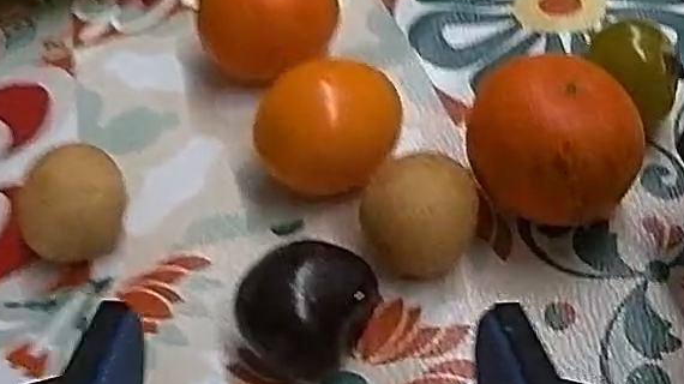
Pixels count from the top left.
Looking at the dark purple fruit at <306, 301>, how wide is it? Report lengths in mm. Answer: 25 mm.
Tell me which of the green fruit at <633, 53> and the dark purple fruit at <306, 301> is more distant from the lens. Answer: The green fruit.
